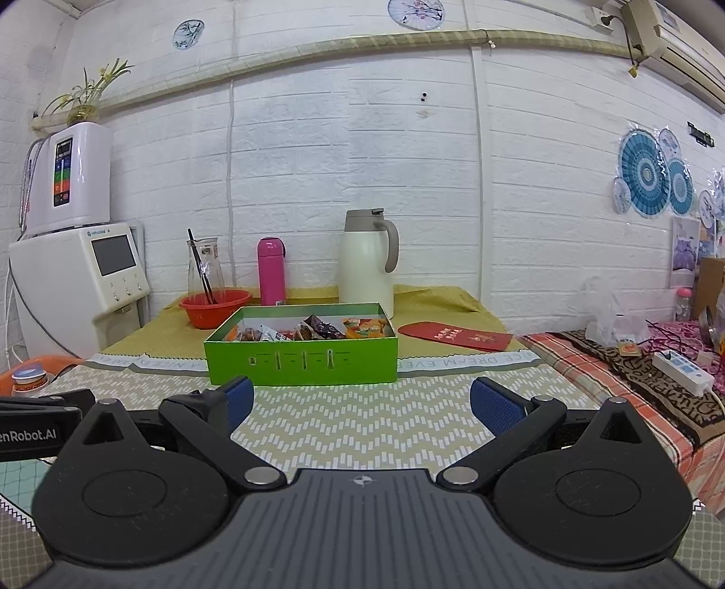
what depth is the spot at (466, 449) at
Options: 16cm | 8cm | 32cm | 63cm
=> 32cm
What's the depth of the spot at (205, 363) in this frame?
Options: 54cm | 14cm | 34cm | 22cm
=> 54cm
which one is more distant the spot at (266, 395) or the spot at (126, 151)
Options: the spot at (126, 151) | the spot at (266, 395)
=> the spot at (126, 151)
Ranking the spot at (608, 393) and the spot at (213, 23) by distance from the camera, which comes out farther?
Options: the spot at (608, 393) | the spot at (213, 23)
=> the spot at (213, 23)
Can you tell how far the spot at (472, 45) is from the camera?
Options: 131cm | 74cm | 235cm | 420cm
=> 74cm
